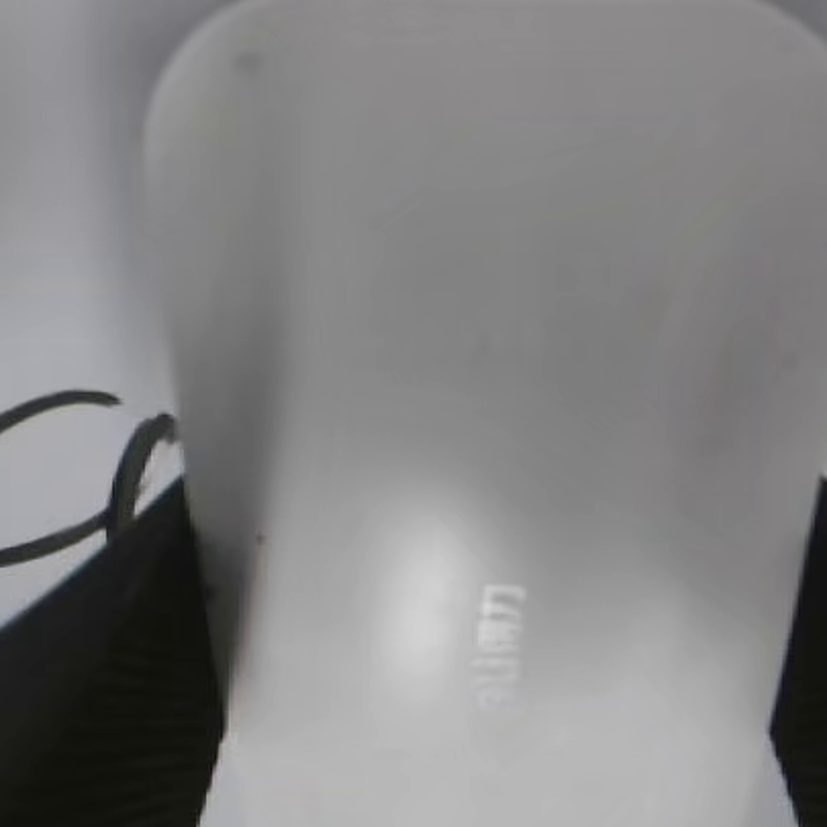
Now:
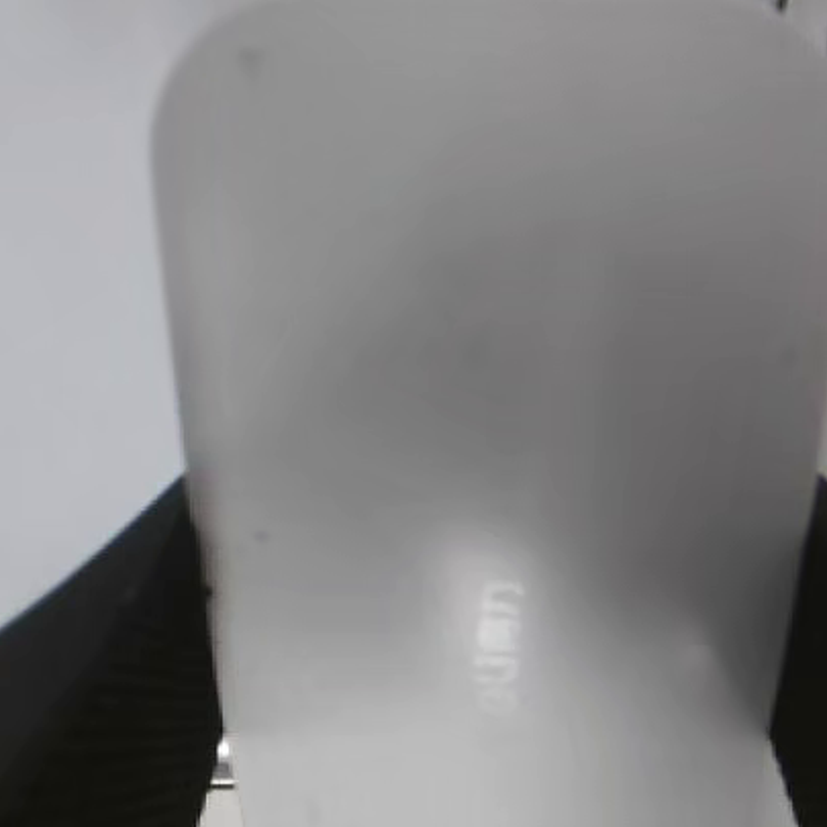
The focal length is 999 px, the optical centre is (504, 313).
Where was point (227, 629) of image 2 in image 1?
moved
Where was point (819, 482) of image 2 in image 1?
on the gripper
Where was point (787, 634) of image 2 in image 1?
on the gripper
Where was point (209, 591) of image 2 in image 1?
on the gripper
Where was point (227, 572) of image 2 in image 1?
moved
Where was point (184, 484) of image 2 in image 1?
on the gripper
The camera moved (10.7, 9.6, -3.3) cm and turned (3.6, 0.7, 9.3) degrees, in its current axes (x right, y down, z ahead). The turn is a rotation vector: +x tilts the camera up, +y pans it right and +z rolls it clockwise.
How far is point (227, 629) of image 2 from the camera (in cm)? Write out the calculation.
Same point in image 1: it moved, so can't triangulate
Estimated depth: about 10.7 cm
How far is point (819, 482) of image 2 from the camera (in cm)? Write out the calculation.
Same point in image 1: it moves with the camera, so can't triangulate
Estimated depth: about 10.7 cm
